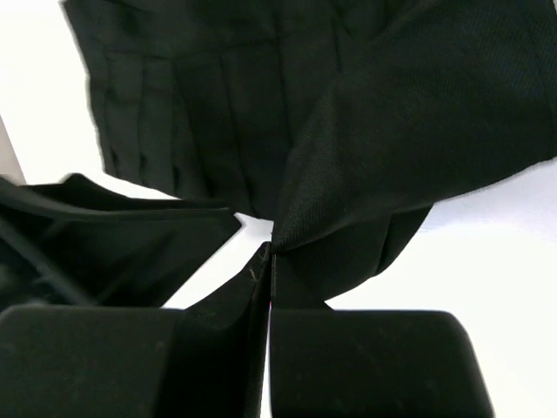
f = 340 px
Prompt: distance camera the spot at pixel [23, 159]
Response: approximately 0.54m

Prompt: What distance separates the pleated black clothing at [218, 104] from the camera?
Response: approximately 0.27m

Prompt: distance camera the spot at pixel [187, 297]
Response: approximately 0.42m

